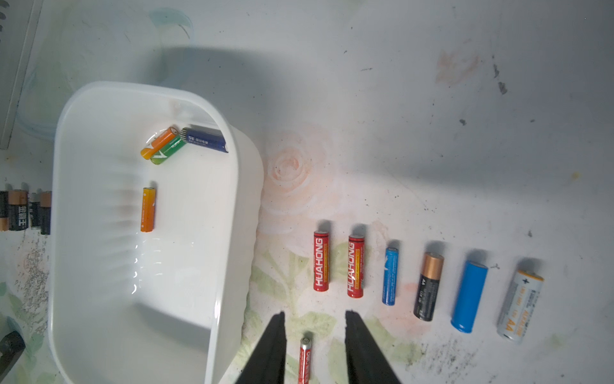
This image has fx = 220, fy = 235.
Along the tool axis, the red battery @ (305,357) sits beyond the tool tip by 5 centimetres.
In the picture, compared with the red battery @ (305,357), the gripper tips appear higher.
